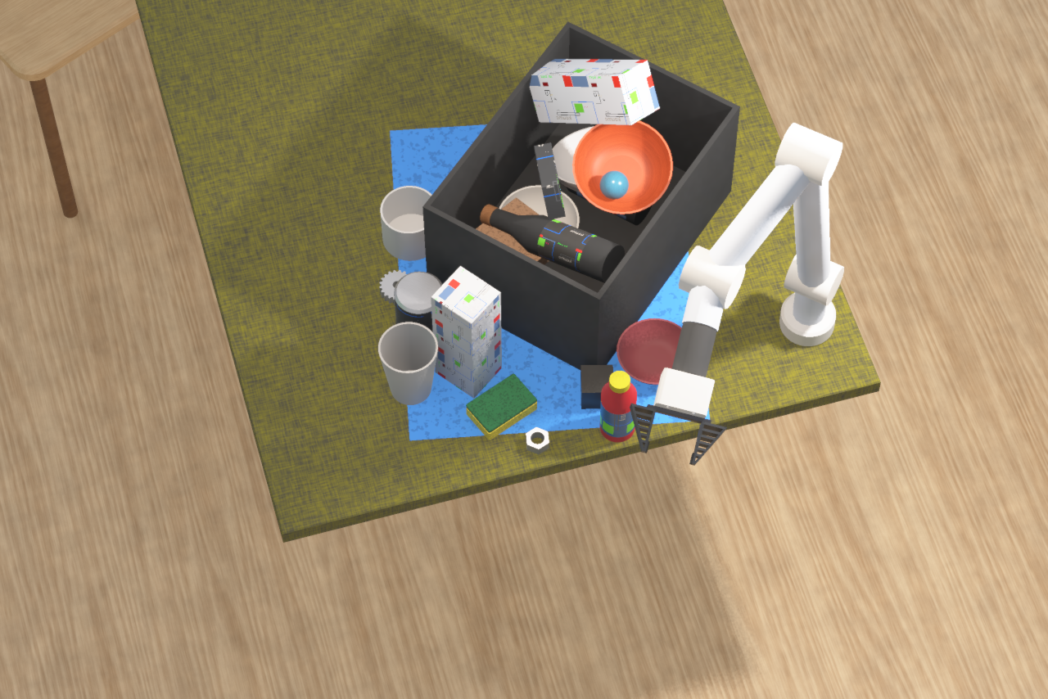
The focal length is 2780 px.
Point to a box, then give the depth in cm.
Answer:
[549,181], 405.0 cm

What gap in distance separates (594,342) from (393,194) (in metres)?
0.41

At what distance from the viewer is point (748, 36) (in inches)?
216.90

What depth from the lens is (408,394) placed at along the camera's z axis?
407.3 cm

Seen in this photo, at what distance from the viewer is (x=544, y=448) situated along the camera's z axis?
4062 millimetres

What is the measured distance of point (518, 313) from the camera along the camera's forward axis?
13.490 ft

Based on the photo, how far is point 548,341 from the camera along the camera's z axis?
4.13 metres

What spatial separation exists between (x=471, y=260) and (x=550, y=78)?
0.989ft

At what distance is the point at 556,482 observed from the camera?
4.99 meters

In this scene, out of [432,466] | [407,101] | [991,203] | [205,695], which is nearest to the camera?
[432,466]

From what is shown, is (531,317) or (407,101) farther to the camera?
(407,101)

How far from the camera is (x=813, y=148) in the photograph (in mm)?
3614

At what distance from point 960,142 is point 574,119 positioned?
1.46 meters

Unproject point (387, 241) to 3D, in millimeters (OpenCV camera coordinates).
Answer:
(-207, -164, 4227)

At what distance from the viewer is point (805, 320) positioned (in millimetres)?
4129

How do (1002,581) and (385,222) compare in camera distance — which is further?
(1002,581)

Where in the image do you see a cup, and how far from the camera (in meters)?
(408, 361), 4.119 meters

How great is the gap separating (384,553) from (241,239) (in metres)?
0.86

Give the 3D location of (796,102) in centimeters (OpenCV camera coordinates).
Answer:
(53.1, -48.1, 542.4)
